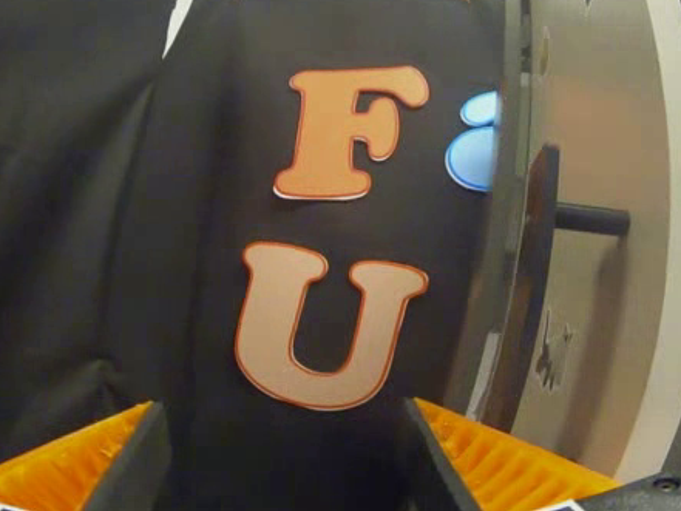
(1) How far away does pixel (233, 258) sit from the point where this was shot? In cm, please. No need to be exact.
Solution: 87 cm.
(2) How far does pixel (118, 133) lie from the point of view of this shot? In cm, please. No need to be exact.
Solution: 80 cm.
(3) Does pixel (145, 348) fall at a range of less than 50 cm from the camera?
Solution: No.
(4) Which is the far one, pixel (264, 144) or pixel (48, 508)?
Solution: Pixel (264, 144).
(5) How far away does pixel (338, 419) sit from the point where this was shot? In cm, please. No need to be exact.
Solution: 83 cm.
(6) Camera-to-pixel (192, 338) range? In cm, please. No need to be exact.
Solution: 87 cm.
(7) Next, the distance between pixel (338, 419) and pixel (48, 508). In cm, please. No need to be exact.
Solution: 79 cm.
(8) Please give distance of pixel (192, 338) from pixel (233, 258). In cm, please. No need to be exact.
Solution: 19 cm.
